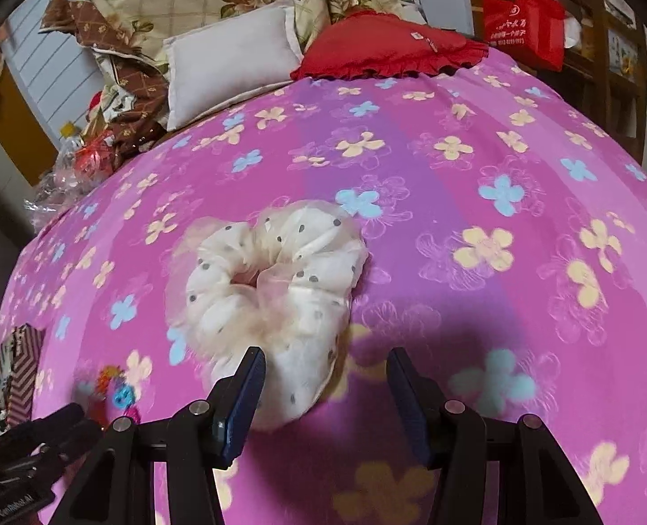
Input: Depth order question: does point (319, 65) come after point (215, 75) going away from the camera? Answer yes or no.
Output: no
Input: Looking at this photo, what's the depth of point (132, 421)? Roughly is fine.
Output: roughly 6 cm
Input: Distance, point (319, 65) to point (132, 421)? Roughly is fine.
Output: roughly 59 cm
Input: Point (300, 231) — depth? Roughly is fine.
Output: roughly 15 cm
